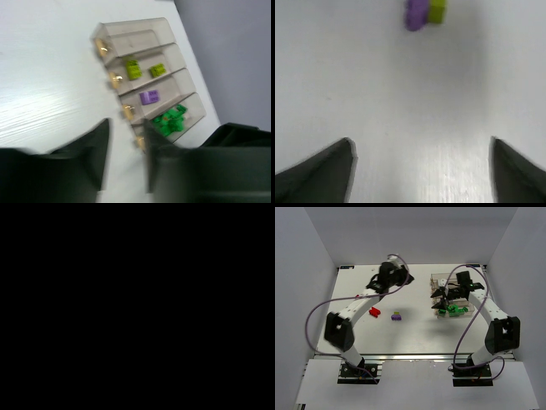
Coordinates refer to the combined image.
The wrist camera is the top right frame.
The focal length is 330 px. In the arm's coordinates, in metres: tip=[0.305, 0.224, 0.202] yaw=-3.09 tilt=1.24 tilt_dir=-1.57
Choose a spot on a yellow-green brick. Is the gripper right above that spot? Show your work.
Yellow-green brick: pixel (437, 1)
Going straight down, the gripper lands at: (402, 190)
Offset right in the picture ≈ 0.028 m
Offset up in the picture ≈ 0.201 m
Picture right, in the arm's axes = (cos(yaw), sin(yaw)) = (cos(-3.09), sin(-3.09)) = (-0.999, -0.052)
Picture up, in the arm's axes = (-sin(yaw), cos(yaw)) = (0.052, -0.999)
Move = offset right × picture right + offset up × picture up = 0.028 × (-0.999, -0.052) + 0.201 × (0.052, -0.999) = (-0.018, -0.202) m
Target = tip + move = (0.305, 0.224) + (-0.018, -0.202) = (0.287, 0.022) m
Length of the move = √((-0.018)² + (-0.202)²) = 0.203 m
Lined up (within 0.02 m)? 0.203 ≥ 0.02, so no
